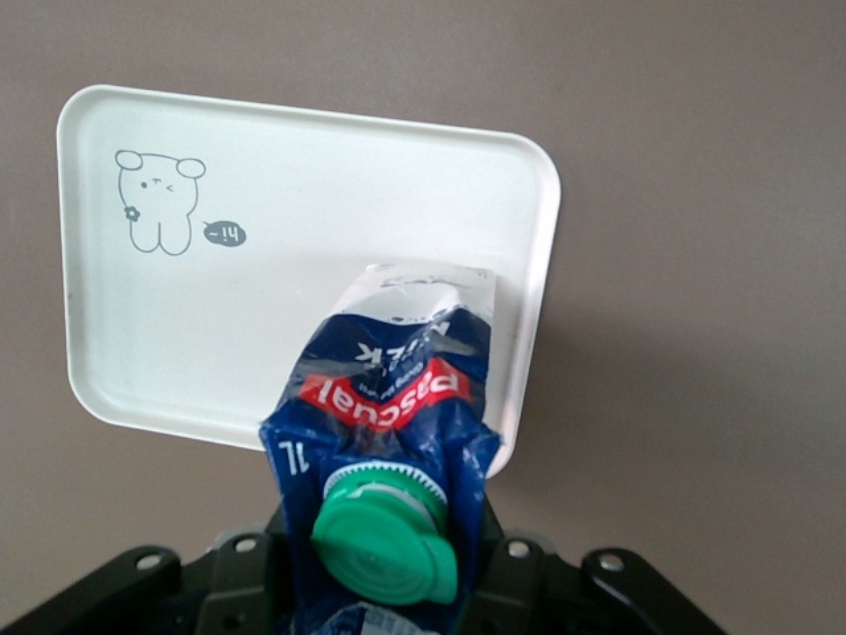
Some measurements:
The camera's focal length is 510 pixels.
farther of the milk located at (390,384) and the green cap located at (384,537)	the milk
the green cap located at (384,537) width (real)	2.8 centimetres
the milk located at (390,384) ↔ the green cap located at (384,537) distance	3.7 centimetres
